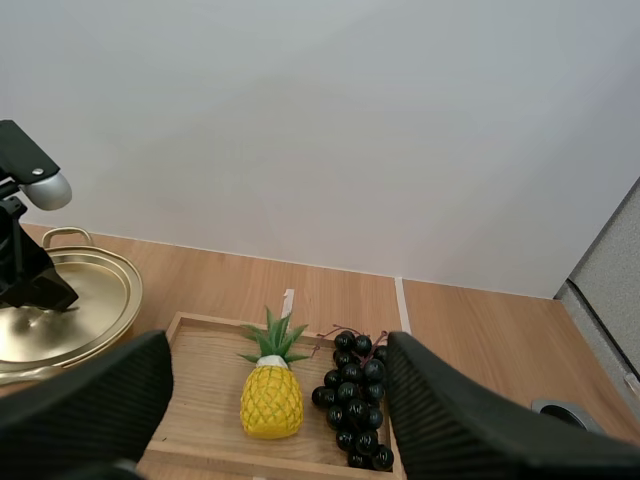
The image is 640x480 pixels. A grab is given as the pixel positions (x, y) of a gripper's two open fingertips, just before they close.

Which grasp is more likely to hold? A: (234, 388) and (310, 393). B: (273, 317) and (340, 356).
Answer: A

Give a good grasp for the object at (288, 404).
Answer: [[235, 379], [305, 377]]

